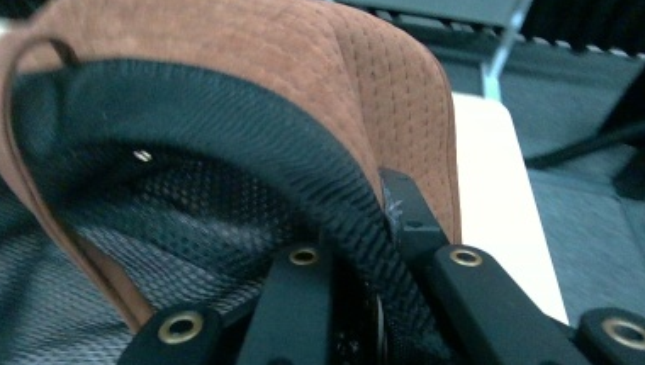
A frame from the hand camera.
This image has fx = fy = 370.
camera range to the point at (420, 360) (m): 0.07
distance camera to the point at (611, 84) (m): 1.70
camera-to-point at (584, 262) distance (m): 1.00
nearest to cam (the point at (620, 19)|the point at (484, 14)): point at (484, 14)
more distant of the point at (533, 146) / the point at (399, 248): point at (533, 146)
